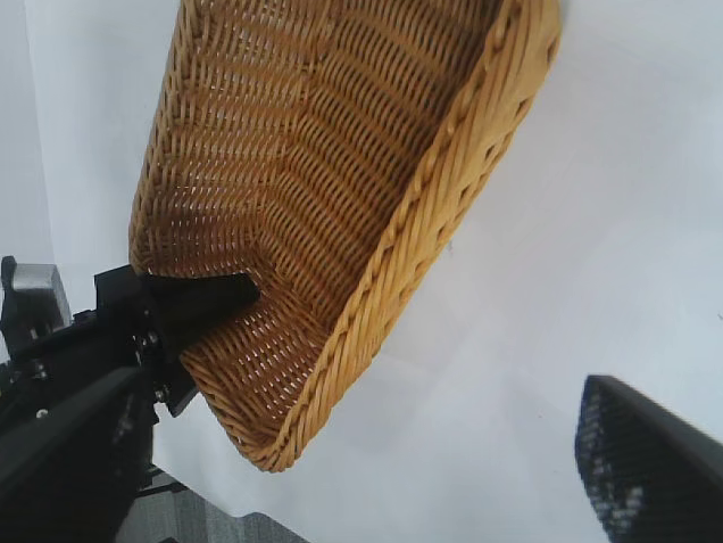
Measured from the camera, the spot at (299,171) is 36.3 cm away.
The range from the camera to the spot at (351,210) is 33.9 cm.
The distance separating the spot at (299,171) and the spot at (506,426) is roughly 19.2 cm.
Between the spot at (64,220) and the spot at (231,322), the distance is 37.1 cm.
